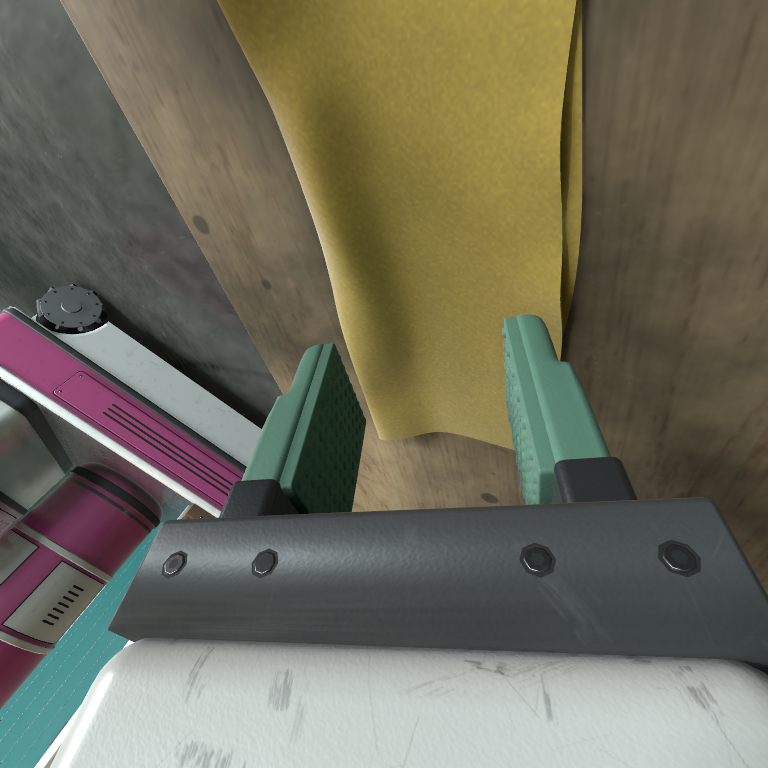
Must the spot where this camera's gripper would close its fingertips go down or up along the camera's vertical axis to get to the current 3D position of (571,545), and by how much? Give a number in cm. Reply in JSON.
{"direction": "down", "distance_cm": 2.6}

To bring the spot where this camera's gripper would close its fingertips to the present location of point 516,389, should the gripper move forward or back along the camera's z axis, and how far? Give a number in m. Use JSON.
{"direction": "back", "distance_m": 0.033}

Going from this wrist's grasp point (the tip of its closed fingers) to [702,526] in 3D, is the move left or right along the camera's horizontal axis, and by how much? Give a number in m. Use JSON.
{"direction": "right", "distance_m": 0.030}

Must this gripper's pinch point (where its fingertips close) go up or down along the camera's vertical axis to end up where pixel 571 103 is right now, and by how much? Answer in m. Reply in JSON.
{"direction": "up", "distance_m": 0.087}

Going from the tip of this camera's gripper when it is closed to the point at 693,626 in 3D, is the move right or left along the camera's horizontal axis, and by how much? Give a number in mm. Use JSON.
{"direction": "right", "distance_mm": 23}

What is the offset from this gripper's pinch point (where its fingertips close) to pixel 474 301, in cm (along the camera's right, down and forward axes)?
(3.0, -3.8, 6.3)

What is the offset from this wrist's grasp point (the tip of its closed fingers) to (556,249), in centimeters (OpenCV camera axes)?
(5.5, -5.1, 2.8)

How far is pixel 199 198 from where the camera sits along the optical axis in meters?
0.225

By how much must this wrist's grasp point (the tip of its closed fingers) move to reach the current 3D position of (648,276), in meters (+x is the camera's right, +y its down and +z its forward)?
(0.089, -0.039, 0.025)

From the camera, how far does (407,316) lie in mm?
216

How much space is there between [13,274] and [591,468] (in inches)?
54.42

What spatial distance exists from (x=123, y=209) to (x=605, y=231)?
2.452ft

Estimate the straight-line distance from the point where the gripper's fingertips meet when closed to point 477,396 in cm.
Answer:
11.7

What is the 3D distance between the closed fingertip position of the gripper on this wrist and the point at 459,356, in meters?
0.098

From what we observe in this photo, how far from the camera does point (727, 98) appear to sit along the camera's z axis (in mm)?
114

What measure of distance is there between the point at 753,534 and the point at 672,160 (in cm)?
22.0

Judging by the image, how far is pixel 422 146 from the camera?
0.155 m

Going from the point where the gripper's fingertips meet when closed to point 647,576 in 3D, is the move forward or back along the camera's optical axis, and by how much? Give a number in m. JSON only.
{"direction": "back", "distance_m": 0.078}

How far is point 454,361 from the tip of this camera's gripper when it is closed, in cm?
10.1

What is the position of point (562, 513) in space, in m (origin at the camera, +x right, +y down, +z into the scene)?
(0.027, 0.020, 0.061)
